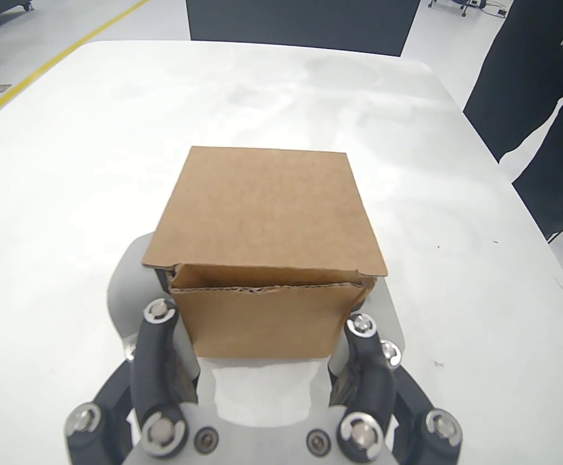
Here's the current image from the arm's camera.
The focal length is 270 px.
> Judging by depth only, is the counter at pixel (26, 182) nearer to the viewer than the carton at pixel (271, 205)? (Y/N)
N
